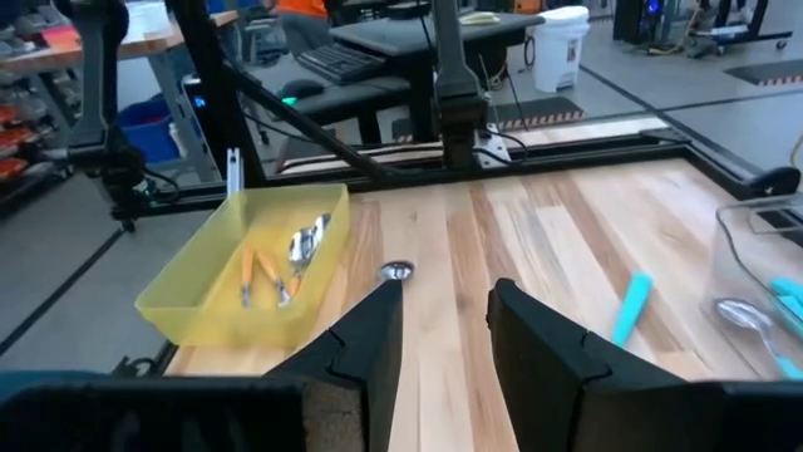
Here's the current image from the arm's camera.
The lateral offset of the spoon at (x=737, y=312) from the gripper fingertips is 31.2 cm to the right.
Aligning the fingers with the spoon at (x=737, y=312), as seen in the wrist camera, takes a vertical move of 15.8 cm down.
To be level with the spoon at (x=737, y=312), the gripper must still advance 24.5 cm.
